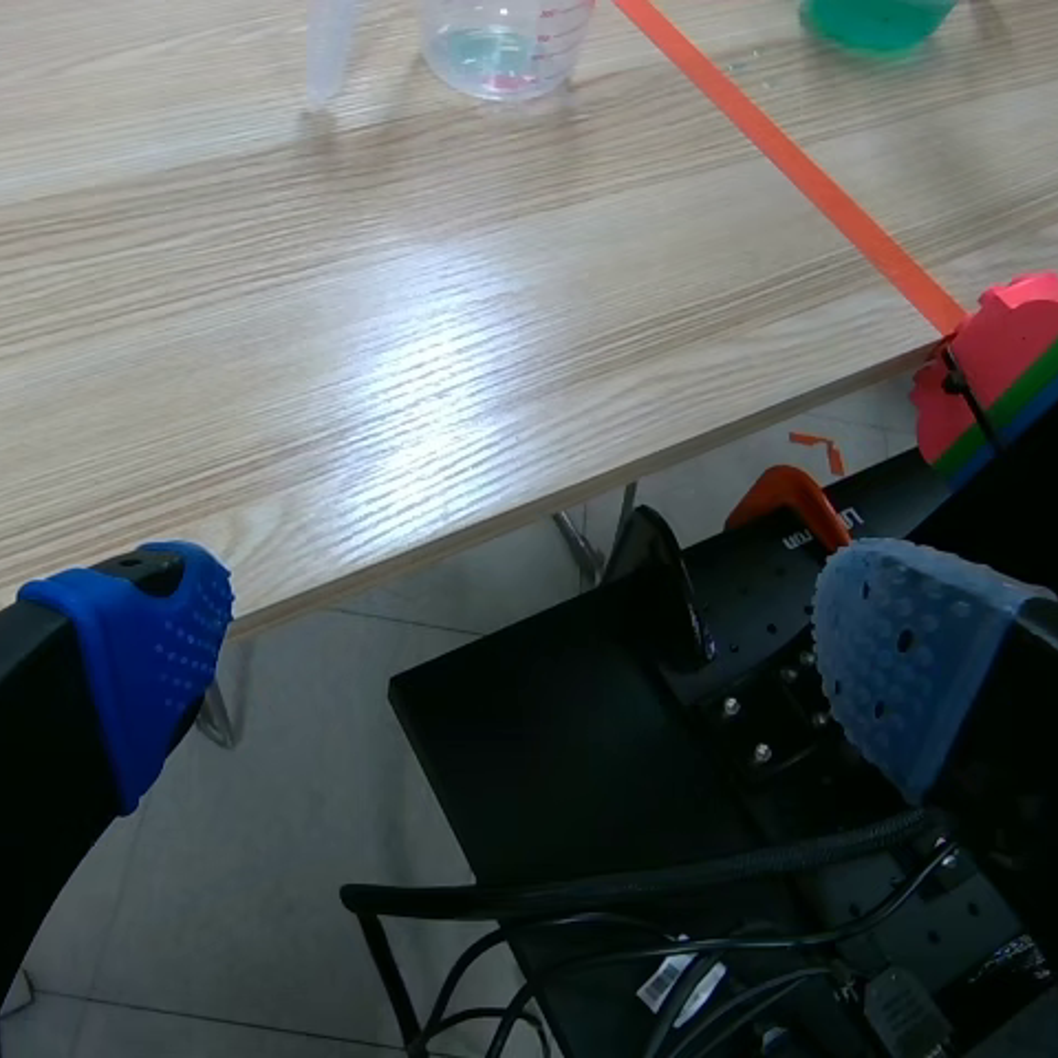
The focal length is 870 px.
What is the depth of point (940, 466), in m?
0.377
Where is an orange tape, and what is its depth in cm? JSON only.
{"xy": [816, 186], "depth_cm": 39.5}
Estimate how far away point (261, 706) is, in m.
0.977
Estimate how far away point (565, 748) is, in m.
0.493
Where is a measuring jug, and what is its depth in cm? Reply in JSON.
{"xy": [499, 49], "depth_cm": 37.7}
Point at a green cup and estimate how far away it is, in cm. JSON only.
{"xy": [884, 31], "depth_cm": 44.5}
